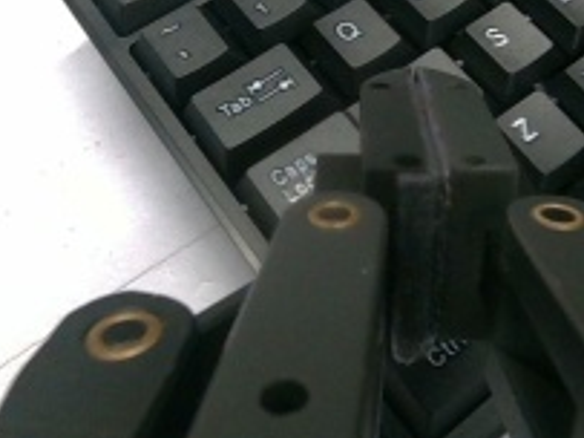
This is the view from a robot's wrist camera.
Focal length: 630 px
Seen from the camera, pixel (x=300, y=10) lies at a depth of 124 millimeters.
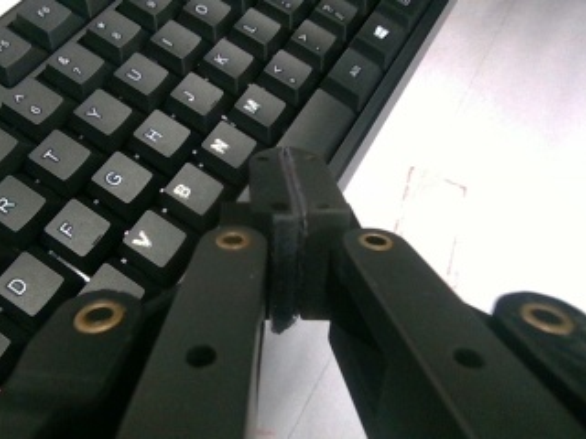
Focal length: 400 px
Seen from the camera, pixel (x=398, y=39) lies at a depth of 158 millimeters.
